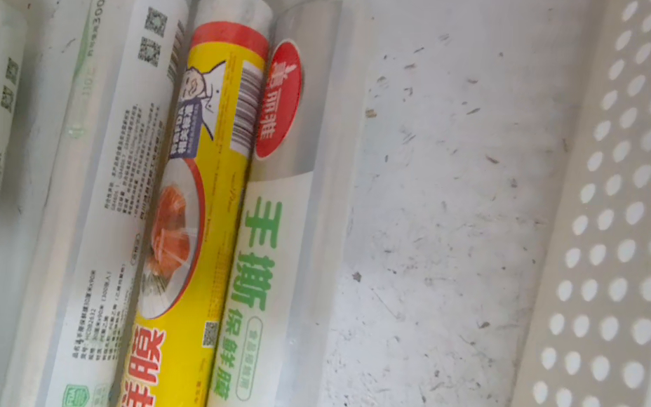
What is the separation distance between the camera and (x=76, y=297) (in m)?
0.175

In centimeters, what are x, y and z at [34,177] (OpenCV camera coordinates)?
(-15.3, -1.3, 22.1)

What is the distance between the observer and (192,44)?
220 mm

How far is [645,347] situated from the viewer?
19.3cm

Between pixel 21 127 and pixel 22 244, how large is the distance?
60 millimetres

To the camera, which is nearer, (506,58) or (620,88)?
(620,88)

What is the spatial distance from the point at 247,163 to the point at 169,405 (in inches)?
4.23

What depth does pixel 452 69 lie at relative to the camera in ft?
0.915

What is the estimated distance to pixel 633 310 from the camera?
0.204 m

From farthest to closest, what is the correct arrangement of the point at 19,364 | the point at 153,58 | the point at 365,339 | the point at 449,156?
1. the point at 449,156
2. the point at 365,339
3. the point at 153,58
4. the point at 19,364

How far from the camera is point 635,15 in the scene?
0.888ft

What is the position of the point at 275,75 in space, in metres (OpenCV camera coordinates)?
(-0.024, -0.055, 0.220)

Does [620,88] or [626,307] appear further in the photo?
[620,88]

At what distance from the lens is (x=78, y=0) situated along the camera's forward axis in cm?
24.0

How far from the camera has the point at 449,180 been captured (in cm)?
26.9

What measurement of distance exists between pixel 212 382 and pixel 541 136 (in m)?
0.205

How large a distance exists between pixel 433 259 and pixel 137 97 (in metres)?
0.164

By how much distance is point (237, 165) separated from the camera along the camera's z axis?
213mm

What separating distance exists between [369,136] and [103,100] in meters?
0.138

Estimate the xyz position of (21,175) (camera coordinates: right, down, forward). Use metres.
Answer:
(-0.161, -0.014, 0.219)

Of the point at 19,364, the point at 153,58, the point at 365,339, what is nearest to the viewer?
the point at 19,364

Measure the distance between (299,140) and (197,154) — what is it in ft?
0.147

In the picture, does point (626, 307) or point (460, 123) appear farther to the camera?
point (460, 123)
